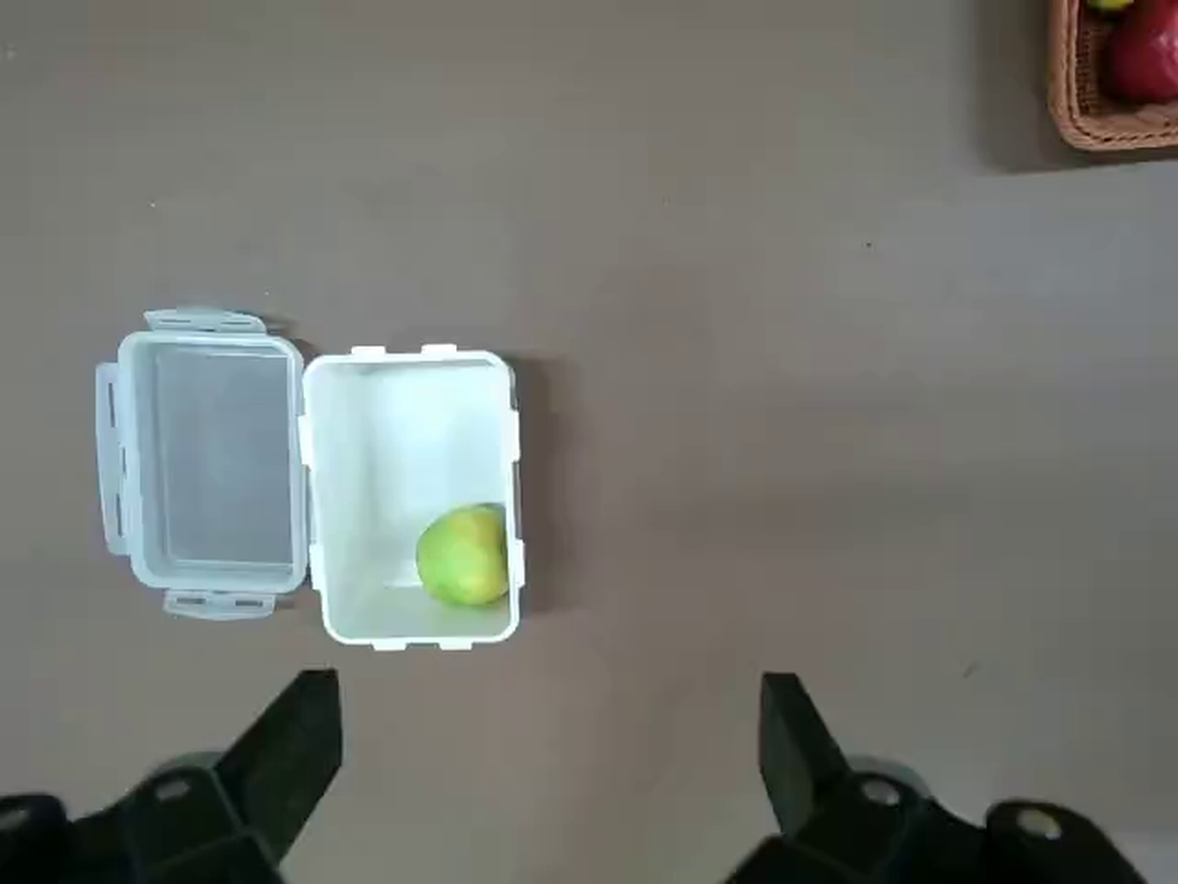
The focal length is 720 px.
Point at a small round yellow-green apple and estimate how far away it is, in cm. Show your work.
Pixel: (464, 555)
Opposite edges: (461, 507), (461, 604)
Span in pixels = 604 - 507 = 97 px
Real span ≈ 7.9 cm
Distance from the camera = focal length × real span / span in pixels = 720 × 7.9 / 97 = 58.6 cm
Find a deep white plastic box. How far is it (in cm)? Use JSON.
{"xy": [409, 500], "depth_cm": 62.8}
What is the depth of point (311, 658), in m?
0.65
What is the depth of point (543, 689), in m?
0.65
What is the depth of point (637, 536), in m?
0.63
